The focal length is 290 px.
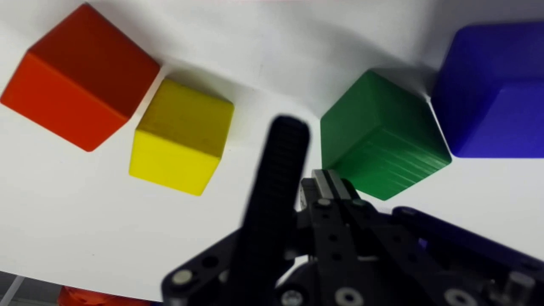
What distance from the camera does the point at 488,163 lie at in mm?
227

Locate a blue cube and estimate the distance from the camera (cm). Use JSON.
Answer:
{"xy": [501, 94], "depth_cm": 11.7}

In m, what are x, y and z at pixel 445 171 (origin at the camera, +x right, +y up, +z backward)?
(0.145, -0.015, -0.238)

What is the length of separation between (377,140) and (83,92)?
14.7cm

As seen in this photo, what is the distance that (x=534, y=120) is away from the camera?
0.407 ft

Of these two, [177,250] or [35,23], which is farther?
[177,250]

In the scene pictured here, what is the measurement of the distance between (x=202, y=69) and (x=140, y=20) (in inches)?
1.69

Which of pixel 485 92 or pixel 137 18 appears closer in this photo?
pixel 485 92

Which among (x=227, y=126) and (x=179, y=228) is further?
(x=179, y=228)

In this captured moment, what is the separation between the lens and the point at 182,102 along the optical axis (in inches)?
7.32

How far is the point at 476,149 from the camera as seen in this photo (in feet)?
0.464

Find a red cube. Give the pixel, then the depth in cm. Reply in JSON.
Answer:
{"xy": [80, 80], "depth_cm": 14.2}

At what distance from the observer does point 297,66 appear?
177 mm

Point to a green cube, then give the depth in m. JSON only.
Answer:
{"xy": [383, 135], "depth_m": 0.143}

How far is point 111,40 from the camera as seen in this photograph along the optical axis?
0.164m

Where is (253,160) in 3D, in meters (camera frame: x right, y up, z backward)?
(-0.013, -0.006, -0.251)

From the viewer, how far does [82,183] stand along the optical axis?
311 millimetres

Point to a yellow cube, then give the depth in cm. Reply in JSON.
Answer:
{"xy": [182, 131], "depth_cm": 17.2}

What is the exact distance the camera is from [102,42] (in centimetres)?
15.9

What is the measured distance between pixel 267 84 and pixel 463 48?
0.107 m

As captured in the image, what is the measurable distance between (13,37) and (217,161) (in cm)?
15.0
